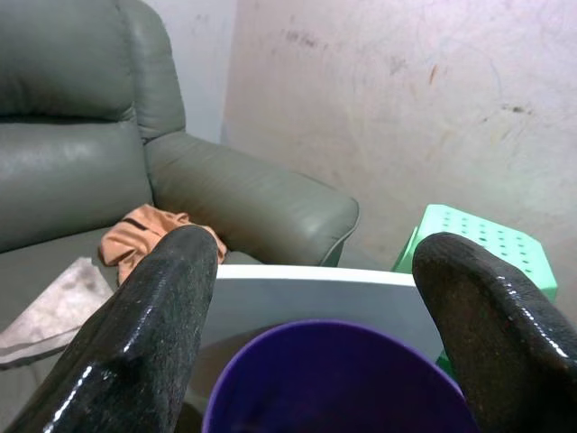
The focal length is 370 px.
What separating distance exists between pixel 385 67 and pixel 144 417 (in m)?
1.09

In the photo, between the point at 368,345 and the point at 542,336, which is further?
the point at 368,345

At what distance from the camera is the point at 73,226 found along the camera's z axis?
789 mm

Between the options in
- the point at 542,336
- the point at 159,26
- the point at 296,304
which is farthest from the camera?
the point at 159,26

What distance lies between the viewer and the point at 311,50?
1151 mm

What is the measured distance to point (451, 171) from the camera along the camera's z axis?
3.167 feet

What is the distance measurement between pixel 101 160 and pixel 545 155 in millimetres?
1020

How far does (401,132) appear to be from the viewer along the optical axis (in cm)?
102.7

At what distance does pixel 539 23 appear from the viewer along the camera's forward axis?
0.79 metres

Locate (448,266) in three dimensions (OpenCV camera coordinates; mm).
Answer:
(36, 11, 85)

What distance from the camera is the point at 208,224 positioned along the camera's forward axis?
846 millimetres

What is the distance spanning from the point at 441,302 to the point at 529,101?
944mm

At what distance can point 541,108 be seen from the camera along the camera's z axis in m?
0.82

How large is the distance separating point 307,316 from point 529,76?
776 mm

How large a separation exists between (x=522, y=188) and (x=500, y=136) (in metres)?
0.14

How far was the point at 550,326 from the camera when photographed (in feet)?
0.20

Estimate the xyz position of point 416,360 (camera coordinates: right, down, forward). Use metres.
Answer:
(0.146, 0.168, 0.429)

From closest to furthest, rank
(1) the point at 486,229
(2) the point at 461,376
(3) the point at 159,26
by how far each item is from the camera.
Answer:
(2) the point at 461,376, (1) the point at 486,229, (3) the point at 159,26

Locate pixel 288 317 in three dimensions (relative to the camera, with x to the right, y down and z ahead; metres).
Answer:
(-0.006, 0.123, 0.449)

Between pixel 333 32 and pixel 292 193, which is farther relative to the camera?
pixel 333 32

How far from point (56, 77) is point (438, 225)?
879mm

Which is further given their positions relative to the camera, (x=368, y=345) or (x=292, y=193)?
(x=292, y=193)

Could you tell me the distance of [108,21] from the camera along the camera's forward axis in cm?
82.4
